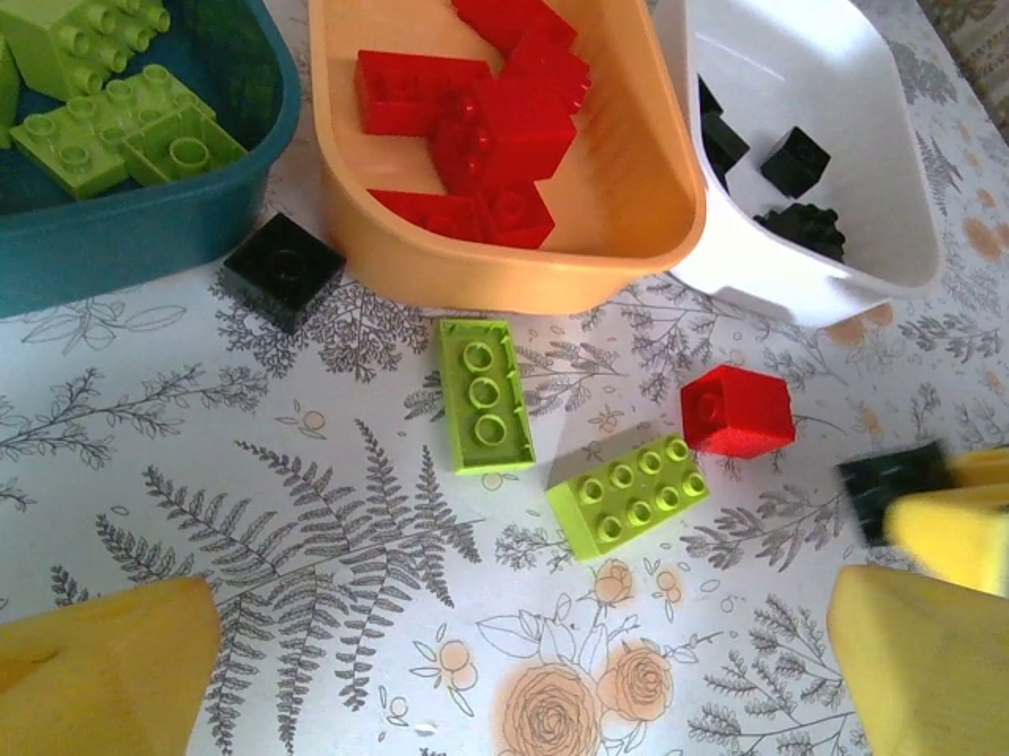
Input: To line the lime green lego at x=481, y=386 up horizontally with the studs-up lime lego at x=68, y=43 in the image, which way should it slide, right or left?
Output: left
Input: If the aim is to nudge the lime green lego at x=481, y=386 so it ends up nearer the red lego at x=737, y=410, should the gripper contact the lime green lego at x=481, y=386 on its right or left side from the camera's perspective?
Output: left
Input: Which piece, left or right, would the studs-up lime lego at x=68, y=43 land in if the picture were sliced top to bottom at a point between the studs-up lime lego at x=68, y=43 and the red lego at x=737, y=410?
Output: left
